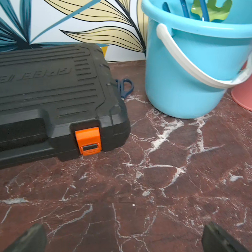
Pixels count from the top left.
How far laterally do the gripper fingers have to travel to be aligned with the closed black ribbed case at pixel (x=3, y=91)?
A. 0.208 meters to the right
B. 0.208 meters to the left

B. 0.208 meters to the left

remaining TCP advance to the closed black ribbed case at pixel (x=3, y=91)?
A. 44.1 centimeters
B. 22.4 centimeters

B. 22.4 centimeters

